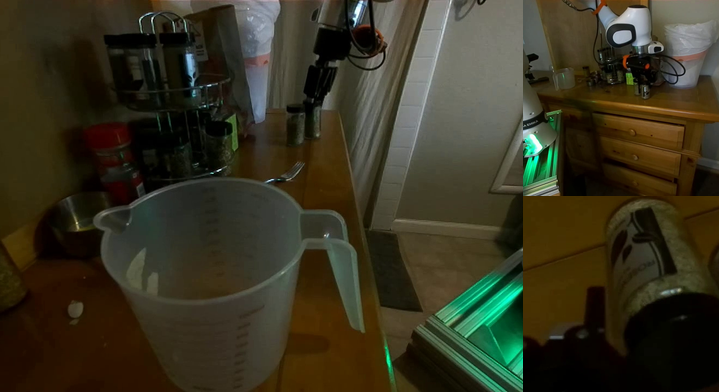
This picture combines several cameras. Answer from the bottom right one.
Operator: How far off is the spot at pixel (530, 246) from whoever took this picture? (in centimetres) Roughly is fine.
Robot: 22 cm
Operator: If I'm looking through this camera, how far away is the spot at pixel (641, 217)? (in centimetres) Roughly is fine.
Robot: 19 cm
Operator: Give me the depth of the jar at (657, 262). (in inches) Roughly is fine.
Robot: 7 in
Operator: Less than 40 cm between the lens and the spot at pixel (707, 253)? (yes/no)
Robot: yes
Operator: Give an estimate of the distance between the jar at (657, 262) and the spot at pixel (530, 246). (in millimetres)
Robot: 81 mm
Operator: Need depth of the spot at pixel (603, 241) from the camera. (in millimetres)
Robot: 219 mm
